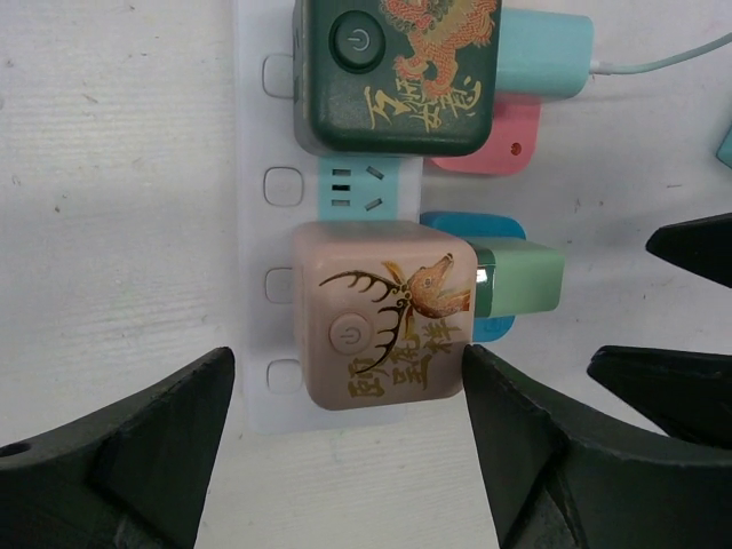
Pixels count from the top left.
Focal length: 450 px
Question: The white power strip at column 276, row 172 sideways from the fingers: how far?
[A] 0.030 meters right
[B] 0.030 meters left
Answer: B

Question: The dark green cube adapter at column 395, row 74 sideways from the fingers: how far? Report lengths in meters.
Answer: 0.015 meters right

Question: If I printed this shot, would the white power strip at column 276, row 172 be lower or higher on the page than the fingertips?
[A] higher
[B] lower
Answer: A

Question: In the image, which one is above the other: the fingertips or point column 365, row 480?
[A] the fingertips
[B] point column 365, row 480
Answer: A

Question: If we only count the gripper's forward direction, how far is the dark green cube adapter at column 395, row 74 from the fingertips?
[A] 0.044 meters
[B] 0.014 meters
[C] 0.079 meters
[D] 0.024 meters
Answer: A

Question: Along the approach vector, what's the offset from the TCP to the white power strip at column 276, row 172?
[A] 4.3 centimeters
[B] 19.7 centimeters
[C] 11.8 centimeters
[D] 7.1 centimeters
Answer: D

